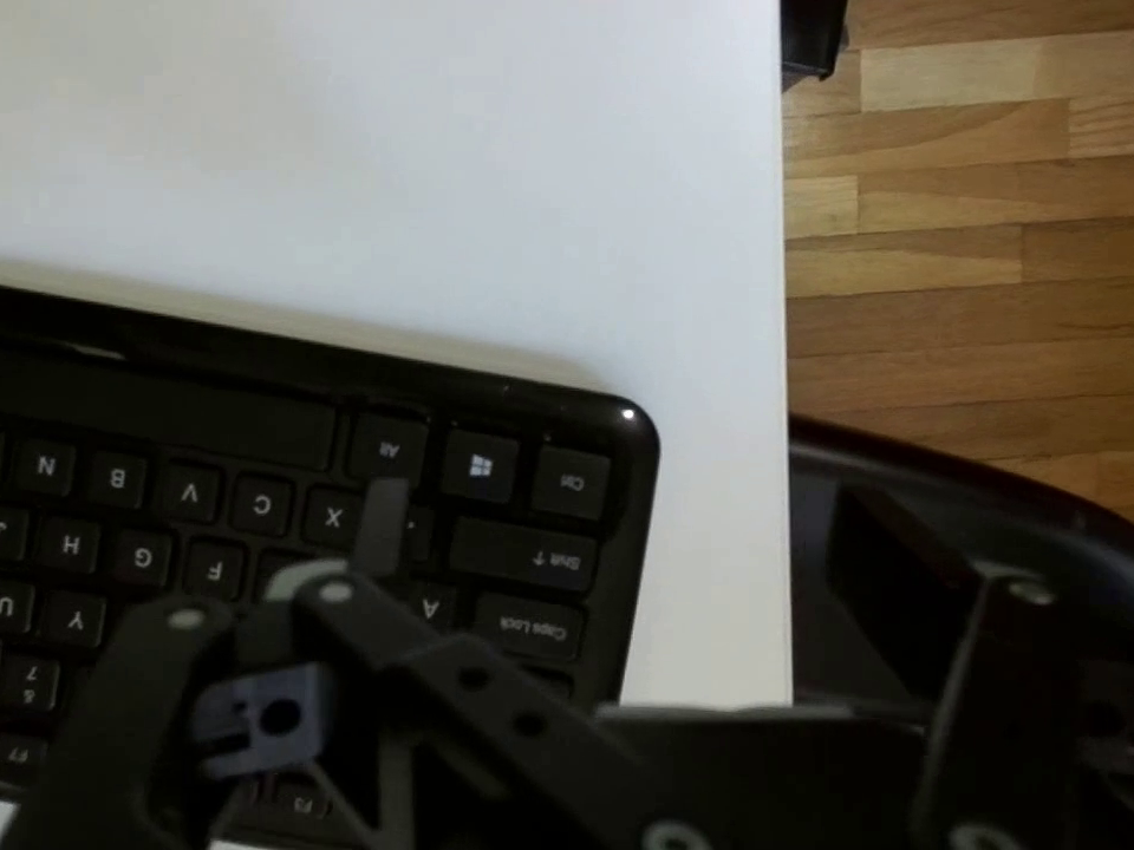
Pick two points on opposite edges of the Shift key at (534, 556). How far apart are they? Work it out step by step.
Physical size ≈ 3.8 cm
Edges: (453, 543), (594, 567)
Apparent size = √((594 − 453)² + (567 − 543)²) = 143 px
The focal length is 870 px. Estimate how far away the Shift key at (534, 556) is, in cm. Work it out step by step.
Distance = focal length × physical size ÷ apparent size = 870 × 3.8 ÷ 143 = 23.1 cm
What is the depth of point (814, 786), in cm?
8.6
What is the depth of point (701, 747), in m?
0.091
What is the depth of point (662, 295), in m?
0.233
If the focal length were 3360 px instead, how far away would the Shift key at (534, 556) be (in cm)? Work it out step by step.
Distance = focal length × physical size ÷ apparent size = 3360 × 3.8 ÷ 143 = 89.3 cm
